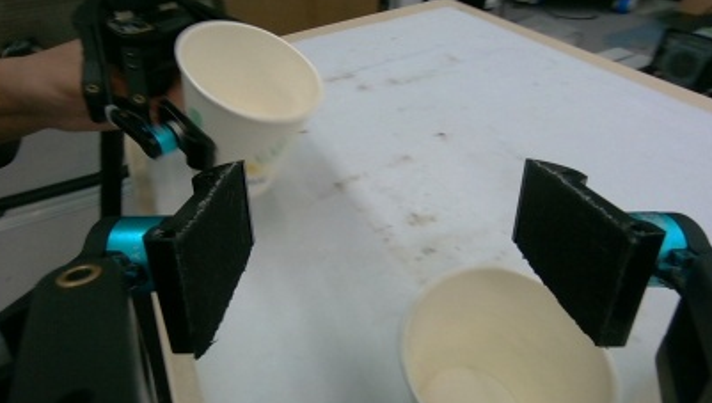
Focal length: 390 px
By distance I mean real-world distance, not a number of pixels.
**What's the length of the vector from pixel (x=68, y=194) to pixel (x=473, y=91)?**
Approx. 57 in.

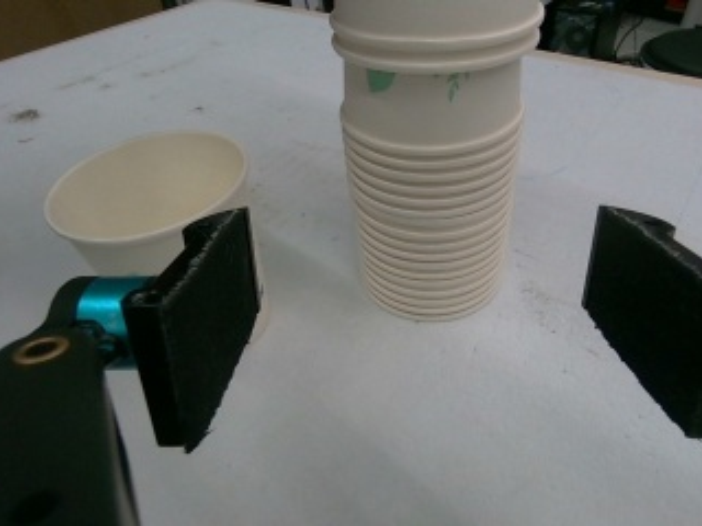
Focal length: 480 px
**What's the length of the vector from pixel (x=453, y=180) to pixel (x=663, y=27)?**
Approx. 113 in.

